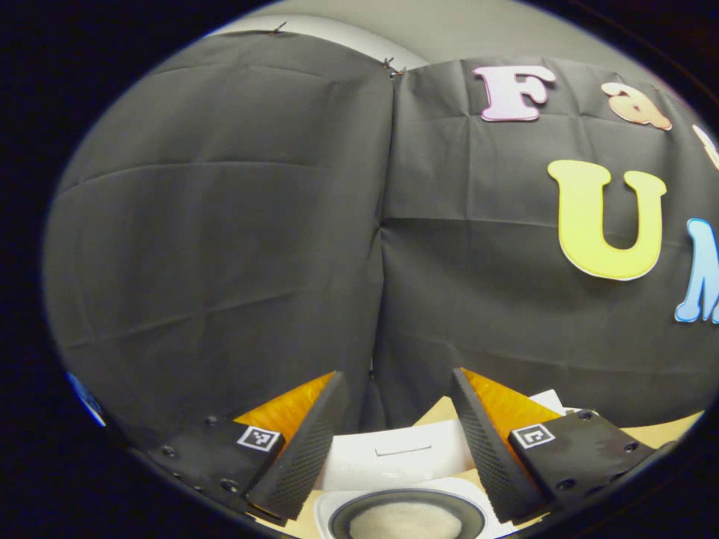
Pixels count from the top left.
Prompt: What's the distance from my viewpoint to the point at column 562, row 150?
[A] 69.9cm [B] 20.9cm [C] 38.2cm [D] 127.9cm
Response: C

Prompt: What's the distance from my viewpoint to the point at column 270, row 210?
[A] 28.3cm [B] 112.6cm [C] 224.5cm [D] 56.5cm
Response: D

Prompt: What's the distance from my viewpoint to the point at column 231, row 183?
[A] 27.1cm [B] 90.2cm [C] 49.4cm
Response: C

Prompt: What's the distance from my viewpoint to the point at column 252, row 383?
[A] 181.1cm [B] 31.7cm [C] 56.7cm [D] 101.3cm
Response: C

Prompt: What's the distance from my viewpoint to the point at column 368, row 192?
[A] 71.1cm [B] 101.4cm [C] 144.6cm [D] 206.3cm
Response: A

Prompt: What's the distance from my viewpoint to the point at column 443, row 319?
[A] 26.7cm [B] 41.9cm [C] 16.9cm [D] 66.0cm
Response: D

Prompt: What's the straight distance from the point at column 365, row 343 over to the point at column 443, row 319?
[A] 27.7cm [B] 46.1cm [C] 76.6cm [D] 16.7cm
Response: A

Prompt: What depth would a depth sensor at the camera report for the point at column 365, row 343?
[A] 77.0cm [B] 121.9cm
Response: A

